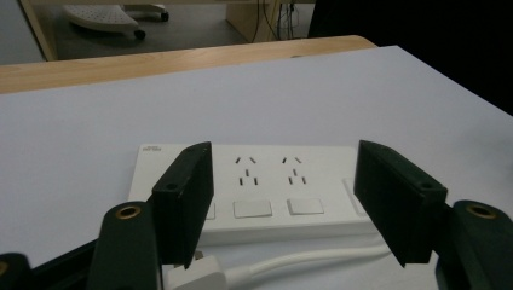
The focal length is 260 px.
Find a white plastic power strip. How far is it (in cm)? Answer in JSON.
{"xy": [283, 199], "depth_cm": 21.3}
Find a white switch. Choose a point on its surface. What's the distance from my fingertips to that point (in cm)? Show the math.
Where the fingertips would meet: at (280, 160), depth ~ 11.2 cm
White switch: at (252, 208), depth ~ 20.2 cm
Forward = object depth - fingertip depth = 20.2 - 11.2 = 9.0 cm
Right of the fingertips ~ -1.3 cm
Down from the fingertips ~ 4.3 cm
Distance = sqrt(forward**2 + right**2 + down**2) = sqrt(9.0**2 + (-1.3)**2 + 4.3**2) = 10.1 cm
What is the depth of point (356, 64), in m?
0.48
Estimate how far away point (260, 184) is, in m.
0.22
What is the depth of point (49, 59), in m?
1.19
